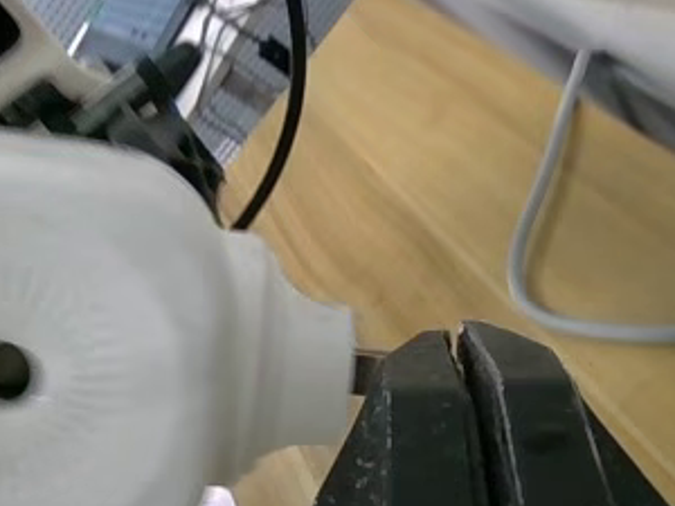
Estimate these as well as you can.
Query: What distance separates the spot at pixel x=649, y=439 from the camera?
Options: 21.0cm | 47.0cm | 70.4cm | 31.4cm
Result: 31.4cm
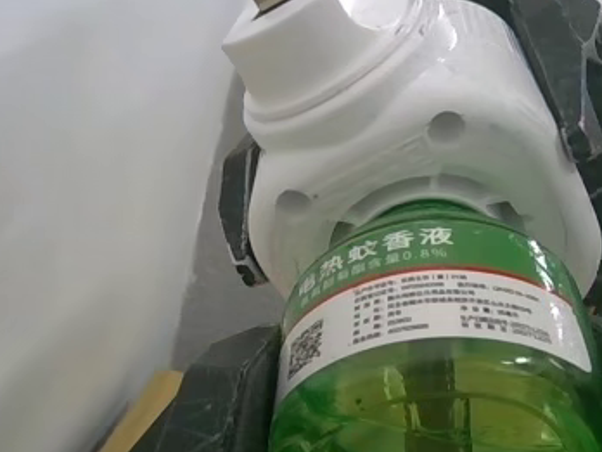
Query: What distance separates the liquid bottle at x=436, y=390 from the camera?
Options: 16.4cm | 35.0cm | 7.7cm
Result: 7.7cm
